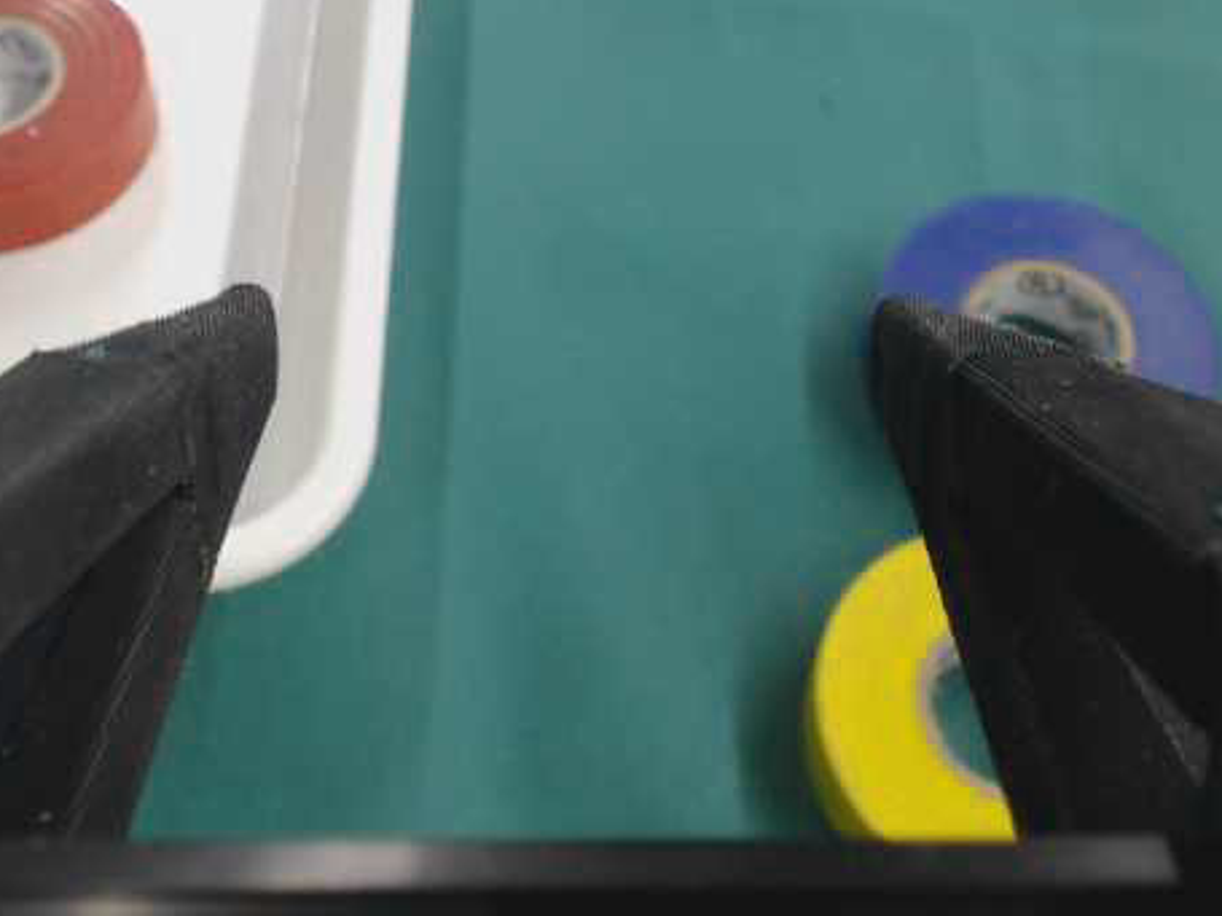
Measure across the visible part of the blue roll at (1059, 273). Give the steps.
True span ≈ 6.6 cm
Edge pixels: (918, 230), (1213, 321)
Apparent span = √((1213 - 918)² + (321 - 230)²) = 309 px
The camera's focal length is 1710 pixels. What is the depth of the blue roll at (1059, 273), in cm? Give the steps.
Depth = focal length · true span / apparent span = 1710 · 6.6 / 309 = 36.5 cm
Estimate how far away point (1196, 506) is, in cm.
10.3
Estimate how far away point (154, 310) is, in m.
0.380
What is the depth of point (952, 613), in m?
0.144
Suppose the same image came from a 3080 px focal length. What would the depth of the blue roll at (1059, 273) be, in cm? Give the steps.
Depth = focal length · true span / apparent span = 3080 · 6.6 / 309 = 65.8 cm
